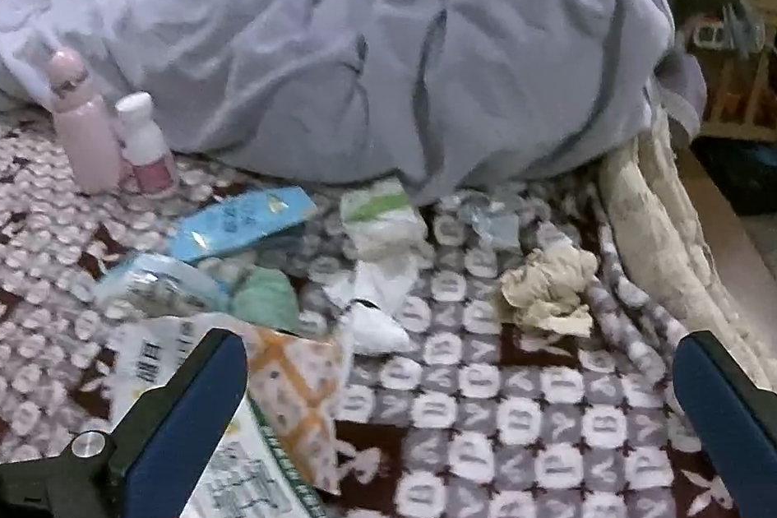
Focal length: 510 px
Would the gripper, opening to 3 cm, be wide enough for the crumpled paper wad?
no
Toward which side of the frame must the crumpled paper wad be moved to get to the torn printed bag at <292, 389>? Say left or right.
left
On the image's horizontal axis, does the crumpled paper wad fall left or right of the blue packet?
right
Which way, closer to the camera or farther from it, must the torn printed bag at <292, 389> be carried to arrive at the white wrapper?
farther
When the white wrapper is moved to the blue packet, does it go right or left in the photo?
left
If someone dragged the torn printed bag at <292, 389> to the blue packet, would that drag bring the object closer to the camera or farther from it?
farther
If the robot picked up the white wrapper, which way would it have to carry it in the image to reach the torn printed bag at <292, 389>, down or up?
down
